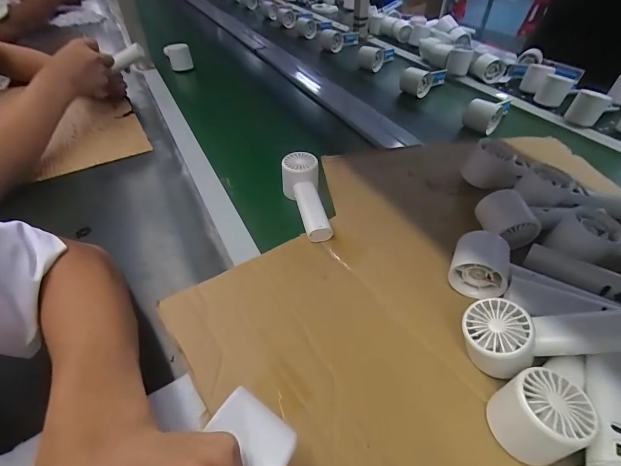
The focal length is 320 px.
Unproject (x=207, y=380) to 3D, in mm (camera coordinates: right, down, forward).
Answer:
(-94, 134, 291)

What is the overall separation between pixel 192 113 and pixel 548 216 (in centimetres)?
96.9

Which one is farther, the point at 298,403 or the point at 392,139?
the point at 392,139

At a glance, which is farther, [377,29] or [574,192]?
[377,29]

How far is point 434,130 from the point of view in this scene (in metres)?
0.86

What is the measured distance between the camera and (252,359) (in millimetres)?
305

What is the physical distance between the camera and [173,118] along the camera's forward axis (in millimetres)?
687

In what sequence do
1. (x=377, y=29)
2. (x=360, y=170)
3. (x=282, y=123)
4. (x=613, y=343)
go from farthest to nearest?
(x=377, y=29), (x=282, y=123), (x=360, y=170), (x=613, y=343)

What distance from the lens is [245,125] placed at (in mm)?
977

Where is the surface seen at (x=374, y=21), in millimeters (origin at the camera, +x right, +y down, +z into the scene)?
(234, -770, 1170)

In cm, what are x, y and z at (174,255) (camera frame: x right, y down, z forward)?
(-22.3, 3.6, 52.4)

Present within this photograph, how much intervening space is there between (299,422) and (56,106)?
656mm

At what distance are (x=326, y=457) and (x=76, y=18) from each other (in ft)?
5.35

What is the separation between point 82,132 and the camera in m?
0.63

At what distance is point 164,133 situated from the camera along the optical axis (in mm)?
652

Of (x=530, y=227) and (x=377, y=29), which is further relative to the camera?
(x=377, y=29)

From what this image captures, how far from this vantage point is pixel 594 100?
2.148 ft

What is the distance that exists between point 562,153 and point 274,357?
2.052 ft

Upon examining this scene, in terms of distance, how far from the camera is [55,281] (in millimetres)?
271

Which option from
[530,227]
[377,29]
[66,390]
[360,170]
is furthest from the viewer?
[377,29]

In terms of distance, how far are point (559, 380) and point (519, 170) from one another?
0.32 metres

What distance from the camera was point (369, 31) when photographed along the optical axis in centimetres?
120.1

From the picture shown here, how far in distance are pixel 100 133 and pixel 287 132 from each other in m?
0.47
